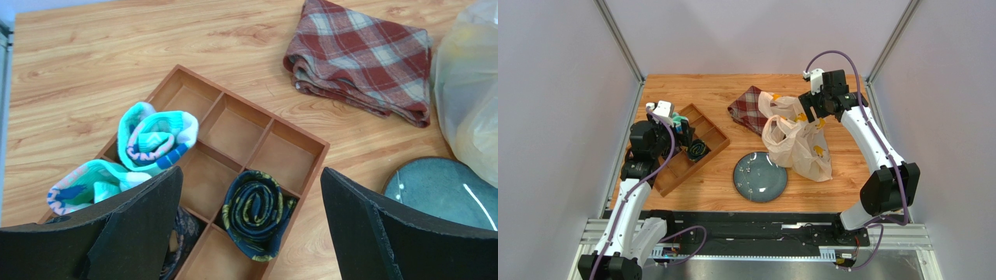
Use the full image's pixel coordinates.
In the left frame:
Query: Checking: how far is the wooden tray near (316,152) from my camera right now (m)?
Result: 0.377 metres
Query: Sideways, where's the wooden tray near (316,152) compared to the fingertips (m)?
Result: 0.094 metres to the right
